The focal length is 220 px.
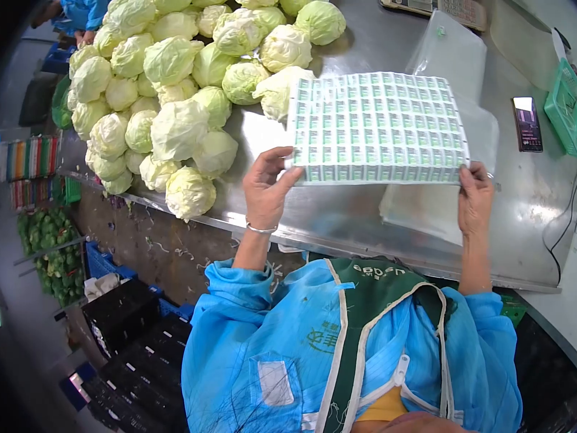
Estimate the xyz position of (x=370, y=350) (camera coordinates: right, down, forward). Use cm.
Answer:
(8.0, 13.7, 18.5)

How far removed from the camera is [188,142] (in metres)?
0.394

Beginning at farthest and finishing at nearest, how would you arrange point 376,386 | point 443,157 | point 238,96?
point 238,96
point 443,157
point 376,386

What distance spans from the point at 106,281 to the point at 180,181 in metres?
1.815

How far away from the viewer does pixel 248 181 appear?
309mm

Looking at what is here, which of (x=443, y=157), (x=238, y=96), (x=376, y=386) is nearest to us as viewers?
(x=376, y=386)

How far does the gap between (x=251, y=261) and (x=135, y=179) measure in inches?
26.38

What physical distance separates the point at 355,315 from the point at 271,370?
0.120m

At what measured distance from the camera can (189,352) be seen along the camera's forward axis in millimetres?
194

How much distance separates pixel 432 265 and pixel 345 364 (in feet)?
1.362

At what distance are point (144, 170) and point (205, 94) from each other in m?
0.255

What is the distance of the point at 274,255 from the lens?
1450mm

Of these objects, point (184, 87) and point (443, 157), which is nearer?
point (443, 157)

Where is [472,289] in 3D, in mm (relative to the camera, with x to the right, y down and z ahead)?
(303, 123, 259)

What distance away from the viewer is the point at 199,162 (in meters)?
0.477

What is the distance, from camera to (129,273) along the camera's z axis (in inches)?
66.27

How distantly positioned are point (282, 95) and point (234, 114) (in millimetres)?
199

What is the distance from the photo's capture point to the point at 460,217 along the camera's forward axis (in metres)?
0.282

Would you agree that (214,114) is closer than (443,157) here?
No

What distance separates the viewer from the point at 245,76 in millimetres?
405

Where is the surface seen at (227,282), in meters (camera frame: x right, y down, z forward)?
(-0.092, 0.098, 0.313)

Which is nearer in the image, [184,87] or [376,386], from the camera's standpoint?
[376,386]

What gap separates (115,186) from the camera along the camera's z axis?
0.583 m
